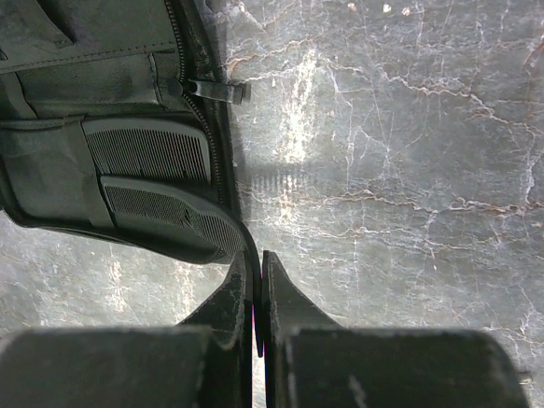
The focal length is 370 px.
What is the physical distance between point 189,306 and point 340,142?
0.17 metres

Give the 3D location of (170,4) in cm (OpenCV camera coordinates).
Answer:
(-4.4, -8.7, 15.9)

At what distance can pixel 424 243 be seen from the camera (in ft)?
0.55

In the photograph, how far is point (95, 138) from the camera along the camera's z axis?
0.22 m

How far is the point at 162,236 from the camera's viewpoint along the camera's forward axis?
23.1cm

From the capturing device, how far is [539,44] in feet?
0.41

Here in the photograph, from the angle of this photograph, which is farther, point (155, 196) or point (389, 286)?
point (155, 196)

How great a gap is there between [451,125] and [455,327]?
10.2cm

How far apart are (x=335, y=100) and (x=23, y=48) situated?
17.7 cm

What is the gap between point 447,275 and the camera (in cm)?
16.8

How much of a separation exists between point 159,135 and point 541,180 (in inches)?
6.84

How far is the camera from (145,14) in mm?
164

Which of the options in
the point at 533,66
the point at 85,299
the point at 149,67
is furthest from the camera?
the point at 85,299

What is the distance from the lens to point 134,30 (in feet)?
0.56

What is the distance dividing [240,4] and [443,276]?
6.08 inches

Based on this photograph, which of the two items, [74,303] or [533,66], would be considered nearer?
[533,66]

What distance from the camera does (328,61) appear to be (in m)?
0.16

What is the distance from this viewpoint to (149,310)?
284 mm

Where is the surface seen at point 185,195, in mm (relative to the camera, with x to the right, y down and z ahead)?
(-47, -5, 197)

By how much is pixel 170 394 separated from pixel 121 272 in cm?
27.6

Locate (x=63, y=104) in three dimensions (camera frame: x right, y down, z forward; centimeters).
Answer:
(-12.9, -6.2, 22.4)

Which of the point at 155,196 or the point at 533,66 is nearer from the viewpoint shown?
the point at 533,66

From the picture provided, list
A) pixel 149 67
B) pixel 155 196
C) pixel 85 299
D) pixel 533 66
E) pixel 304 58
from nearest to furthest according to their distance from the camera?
1. pixel 533 66
2. pixel 304 58
3. pixel 149 67
4. pixel 155 196
5. pixel 85 299
